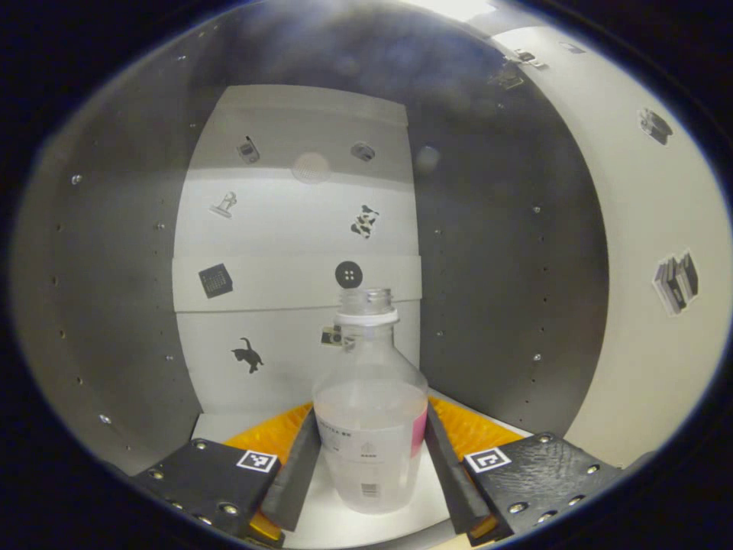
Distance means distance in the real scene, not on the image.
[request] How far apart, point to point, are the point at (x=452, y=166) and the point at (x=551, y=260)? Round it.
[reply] 21 cm
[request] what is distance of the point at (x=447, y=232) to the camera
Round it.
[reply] 33 cm
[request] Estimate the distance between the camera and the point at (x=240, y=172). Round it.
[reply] 29 cm
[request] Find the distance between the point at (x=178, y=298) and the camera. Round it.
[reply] 25 cm
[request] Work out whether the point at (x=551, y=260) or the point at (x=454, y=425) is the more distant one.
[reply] the point at (x=551, y=260)
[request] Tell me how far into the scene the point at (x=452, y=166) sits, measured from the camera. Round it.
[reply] 30 cm
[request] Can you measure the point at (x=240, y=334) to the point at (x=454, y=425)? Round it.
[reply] 28 cm
